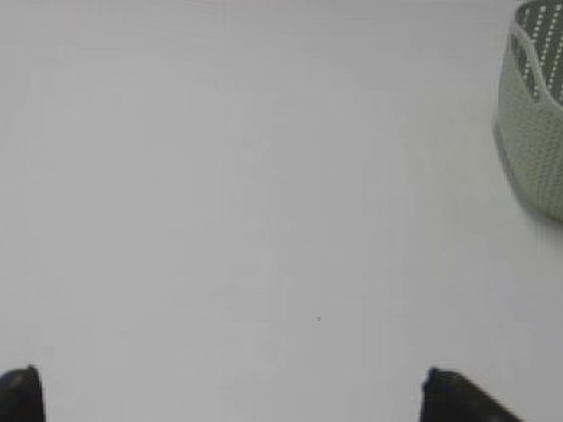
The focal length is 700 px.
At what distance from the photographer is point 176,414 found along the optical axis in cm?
38.0

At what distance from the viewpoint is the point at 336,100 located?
0.595 meters

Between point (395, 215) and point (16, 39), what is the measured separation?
0.376 metres

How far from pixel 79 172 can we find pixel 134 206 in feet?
0.183

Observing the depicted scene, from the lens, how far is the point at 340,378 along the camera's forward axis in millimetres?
405

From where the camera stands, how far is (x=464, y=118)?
0.588 metres

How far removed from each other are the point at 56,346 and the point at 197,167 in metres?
0.178

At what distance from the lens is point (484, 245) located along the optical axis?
48.9 cm

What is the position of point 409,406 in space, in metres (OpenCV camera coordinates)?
(0.070, 0.108, 0.395)

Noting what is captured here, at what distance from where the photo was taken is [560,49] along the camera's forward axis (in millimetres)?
558

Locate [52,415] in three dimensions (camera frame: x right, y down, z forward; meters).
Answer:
(-0.124, 0.111, 0.372)

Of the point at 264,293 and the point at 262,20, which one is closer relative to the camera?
the point at 264,293

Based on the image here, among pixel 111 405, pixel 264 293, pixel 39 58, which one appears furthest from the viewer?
pixel 39 58

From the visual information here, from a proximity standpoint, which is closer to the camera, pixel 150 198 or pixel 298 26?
pixel 150 198

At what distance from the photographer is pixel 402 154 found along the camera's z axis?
55.0 centimetres

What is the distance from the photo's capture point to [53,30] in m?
0.641

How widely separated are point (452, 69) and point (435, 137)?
0.324 feet

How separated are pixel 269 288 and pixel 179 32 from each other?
31.1 cm

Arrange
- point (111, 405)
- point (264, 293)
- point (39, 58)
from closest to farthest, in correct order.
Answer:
1. point (111, 405)
2. point (264, 293)
3. point (39, 58)

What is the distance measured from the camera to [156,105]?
22.55 inches

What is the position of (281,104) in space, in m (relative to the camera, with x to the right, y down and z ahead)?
(0.000, -0.087, 0.586)

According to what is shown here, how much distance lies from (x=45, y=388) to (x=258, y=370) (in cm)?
12.1

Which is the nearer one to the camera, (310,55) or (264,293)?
(264,293)
